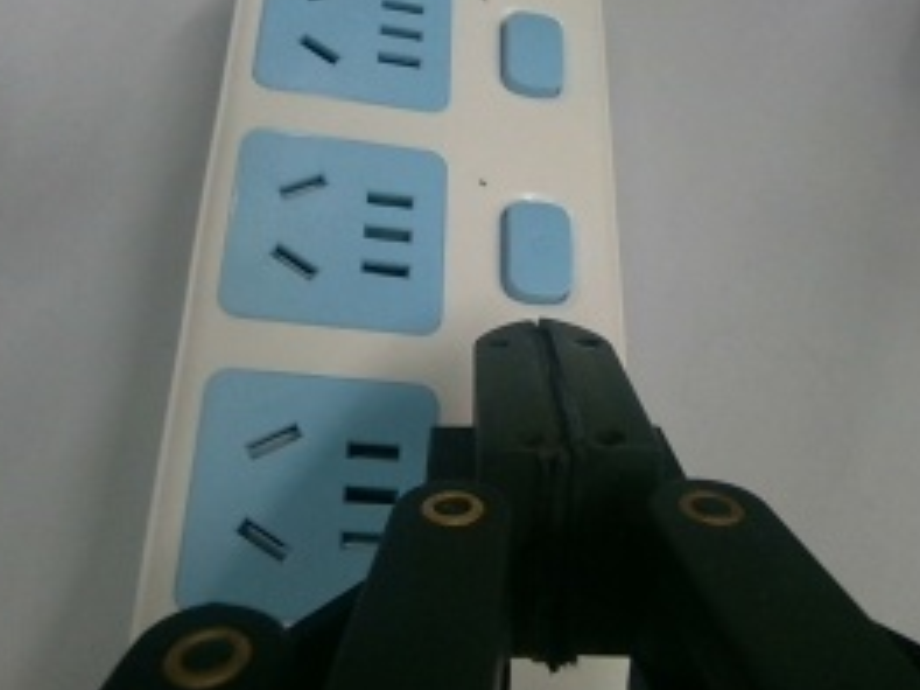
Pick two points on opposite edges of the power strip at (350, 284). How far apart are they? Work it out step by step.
True size ≈ 6.9 cm
Endpoints: (192, 259), (620, 329)
Size in the image = √((620 - 192)² + (329 - 259)²) = 434 px
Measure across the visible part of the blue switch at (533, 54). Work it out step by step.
True size ≈ 1.2 cm
Endpoints: (501, 54), (561, 54)
Size in the image = 561 - 501 = 60 px
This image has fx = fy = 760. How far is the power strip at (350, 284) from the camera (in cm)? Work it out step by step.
Depth = focal length × true size / size in the image = 760 × 6.9 / 434 = 12.1 cm
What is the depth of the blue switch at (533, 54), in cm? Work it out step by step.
Depth = focal length × true size / size in the image = 760 × 1.2 / 60 = 15.2 cm
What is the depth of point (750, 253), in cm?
17.1
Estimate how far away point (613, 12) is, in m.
0.190
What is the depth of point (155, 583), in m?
0.100
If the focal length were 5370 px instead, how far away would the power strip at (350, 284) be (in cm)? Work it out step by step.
Depth = focal length × true size / size in the image = 5370 × 6.9 / 434 = 85.4 cm
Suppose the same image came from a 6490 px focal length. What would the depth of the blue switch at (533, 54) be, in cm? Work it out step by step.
Depth = focal length × true size / size in the image = 6490 × 1.2 / 60 = 129.8 cm
